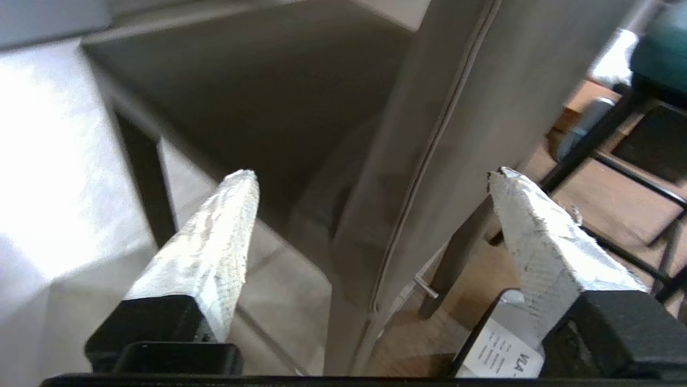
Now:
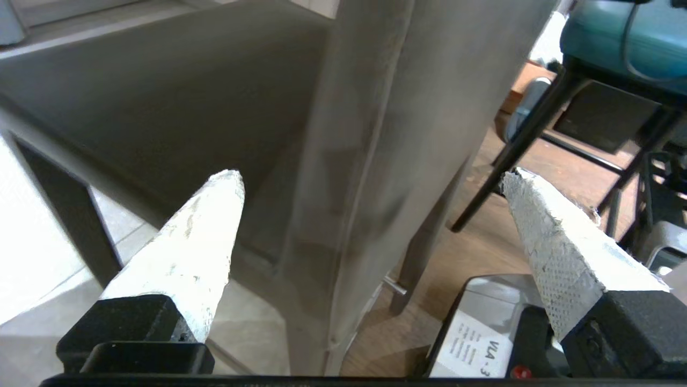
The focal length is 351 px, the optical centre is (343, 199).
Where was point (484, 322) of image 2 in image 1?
[515, 334]
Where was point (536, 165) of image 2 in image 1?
[588, 188]
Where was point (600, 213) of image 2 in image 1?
[654, 244]
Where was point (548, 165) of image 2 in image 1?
[601, 189]
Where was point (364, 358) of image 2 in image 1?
[389, 355]
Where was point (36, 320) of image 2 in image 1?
[98, 275]
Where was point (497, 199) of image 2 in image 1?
hidden
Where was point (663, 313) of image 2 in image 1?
on the gripper
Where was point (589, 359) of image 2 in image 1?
on the gripper
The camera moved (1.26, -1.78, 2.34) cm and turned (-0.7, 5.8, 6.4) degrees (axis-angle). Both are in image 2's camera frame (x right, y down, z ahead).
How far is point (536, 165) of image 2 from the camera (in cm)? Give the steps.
In image 1: (588, 188)
Lens distortion: small
Without the rotation = (588, 188) rotated by (0.7, -5.8, -6.4) degrees = (536, 161)
Shift in y = 161 - 165 = -4 px, too small to triangulate
Depth by eye: about 139.9 cm
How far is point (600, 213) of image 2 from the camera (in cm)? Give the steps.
In image 1: (654, 244)
Lens distortion: small
Without the rotation = (654, 244) rotated by (0.7, -5.8, -6.4) degrees = (598, 206)
Shift in y = 206 - 213 = -7 px, too small to triangulate
Depth by eye: about 109.6 cm
